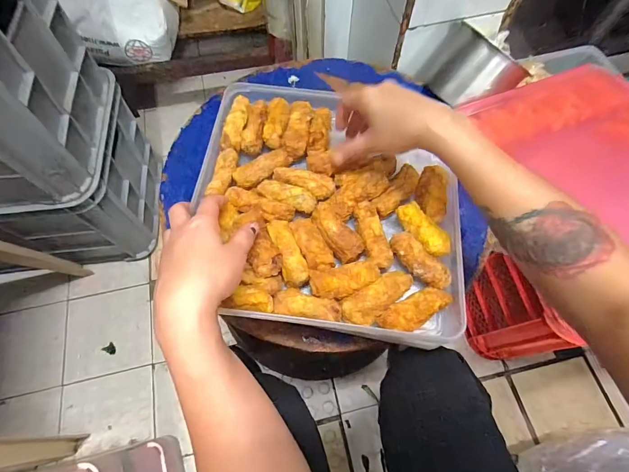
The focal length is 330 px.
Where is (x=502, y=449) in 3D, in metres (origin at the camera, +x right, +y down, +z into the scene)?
(0.199, 0.226, 0.355)

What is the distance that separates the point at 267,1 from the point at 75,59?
1.514 ft

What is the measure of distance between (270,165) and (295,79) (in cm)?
23.4

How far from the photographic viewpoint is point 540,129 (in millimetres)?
495

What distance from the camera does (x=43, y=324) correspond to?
83.1 centimetres

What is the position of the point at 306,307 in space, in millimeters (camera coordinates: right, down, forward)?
(-9, 74, 343)

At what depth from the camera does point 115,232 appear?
763mm

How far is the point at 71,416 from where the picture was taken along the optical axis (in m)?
0.76

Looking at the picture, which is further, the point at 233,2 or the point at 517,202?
the point at 233,2

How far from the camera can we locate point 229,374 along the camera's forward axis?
0.25 metres

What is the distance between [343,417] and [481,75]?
714 mm

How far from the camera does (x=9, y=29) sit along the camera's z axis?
1.554ft

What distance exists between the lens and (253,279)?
1.157 ft

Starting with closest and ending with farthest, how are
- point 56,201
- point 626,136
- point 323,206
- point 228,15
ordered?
point 323,206
point 626,136
point 56,201
point 228,15

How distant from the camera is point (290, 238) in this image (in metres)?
0.37

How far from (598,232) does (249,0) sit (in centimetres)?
113.2

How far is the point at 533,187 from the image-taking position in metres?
0.29

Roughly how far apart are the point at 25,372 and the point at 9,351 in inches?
3.04

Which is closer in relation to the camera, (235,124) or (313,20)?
(235,124)

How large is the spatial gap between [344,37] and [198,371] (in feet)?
2.49

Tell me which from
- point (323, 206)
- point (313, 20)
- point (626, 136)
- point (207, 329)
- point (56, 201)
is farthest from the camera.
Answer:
point (313, 20)

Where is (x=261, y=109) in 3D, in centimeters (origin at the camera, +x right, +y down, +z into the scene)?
(-7.0, -16.7, 44.2)
